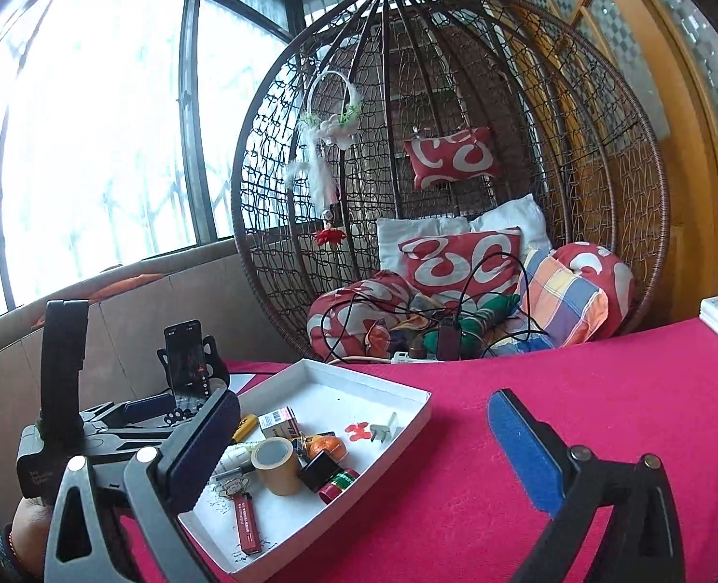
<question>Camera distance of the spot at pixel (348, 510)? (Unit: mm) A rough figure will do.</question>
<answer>232 mm</answer>
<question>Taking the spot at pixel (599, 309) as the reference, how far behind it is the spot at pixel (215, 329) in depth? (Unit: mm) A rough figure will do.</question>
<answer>339 mm</answer>
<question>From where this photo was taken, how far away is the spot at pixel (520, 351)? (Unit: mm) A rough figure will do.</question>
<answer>464 mm</answer>
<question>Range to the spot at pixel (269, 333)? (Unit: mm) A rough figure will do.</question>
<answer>895 mm</answer>
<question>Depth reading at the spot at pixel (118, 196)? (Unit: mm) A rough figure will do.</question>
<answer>611 mm</answer>
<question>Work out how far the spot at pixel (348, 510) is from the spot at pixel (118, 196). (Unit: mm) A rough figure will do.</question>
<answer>917 mm</answer>
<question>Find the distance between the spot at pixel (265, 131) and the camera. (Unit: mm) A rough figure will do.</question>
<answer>660 mm</answer>
